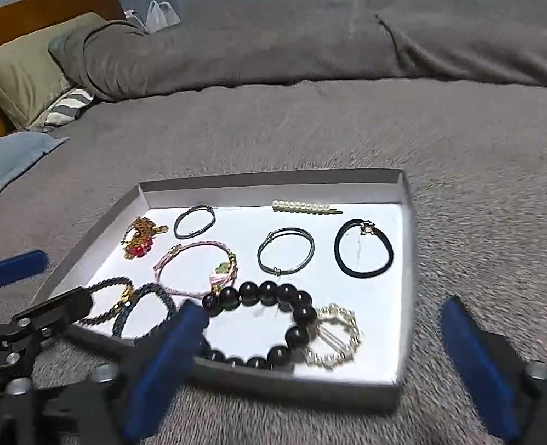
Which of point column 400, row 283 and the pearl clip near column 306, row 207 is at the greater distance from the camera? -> the pearl clip near column 306, row 207
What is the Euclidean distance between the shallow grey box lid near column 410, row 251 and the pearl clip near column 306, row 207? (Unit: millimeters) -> 119mm
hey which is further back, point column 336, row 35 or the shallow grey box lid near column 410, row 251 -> point column 336, row 35
